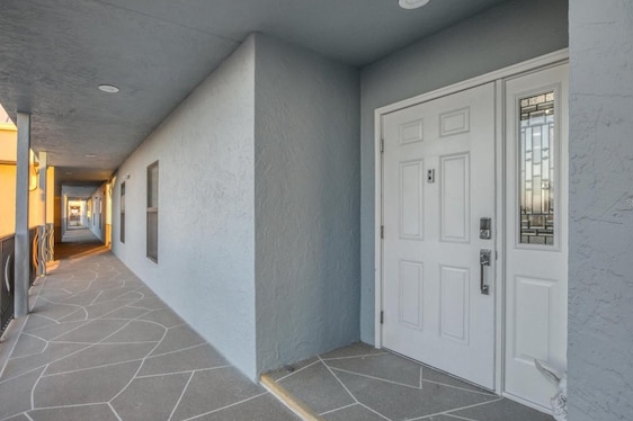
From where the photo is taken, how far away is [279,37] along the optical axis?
253cm

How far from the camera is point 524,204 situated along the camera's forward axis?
7.14 feet

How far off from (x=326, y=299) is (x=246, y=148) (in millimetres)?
1397

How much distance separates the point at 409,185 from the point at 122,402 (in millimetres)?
2533

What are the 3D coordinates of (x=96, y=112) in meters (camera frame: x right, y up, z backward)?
(-2.81, 1.26, -4.25)

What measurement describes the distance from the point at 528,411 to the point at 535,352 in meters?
0.34

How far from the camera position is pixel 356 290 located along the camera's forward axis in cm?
309

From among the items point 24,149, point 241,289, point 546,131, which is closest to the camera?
point 546,131

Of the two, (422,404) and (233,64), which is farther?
(233,64)

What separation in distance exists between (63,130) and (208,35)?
408cm

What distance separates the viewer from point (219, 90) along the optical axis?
2997mm

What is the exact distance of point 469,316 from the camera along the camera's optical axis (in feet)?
7.92

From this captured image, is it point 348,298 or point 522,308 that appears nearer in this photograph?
point 522,308

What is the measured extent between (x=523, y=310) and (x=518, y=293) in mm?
102

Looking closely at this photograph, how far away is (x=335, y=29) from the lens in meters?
2.44

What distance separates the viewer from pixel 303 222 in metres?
2.72

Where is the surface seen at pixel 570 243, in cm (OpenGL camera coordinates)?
(83, -11, -115)

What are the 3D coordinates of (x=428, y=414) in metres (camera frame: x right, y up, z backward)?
(0.66, -1.20, -2.06)

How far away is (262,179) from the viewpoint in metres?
2.49

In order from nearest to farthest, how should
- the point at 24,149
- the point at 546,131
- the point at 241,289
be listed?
the point at 546,131
the point at 241,289
the point at 24,149

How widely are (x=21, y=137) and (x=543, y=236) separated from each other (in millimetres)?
5583

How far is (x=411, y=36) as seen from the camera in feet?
8.32
